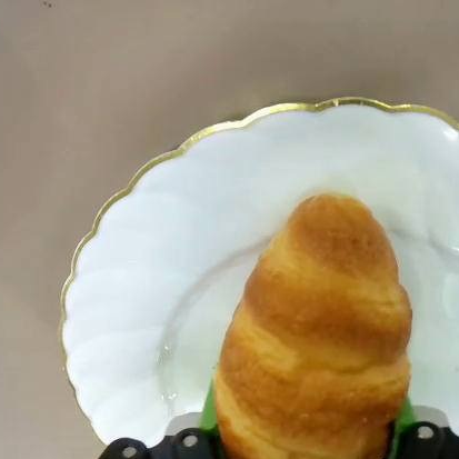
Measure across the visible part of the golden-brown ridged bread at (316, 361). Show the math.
True size ≈ 5.2 cm
Edge pixels: (228, 329), (404, 394)
Apparent size = √((404 − 228)² + (394 − 329)²) = 188 px
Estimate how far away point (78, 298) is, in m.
0.13
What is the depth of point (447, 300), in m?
0.13
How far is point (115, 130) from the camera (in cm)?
11.7
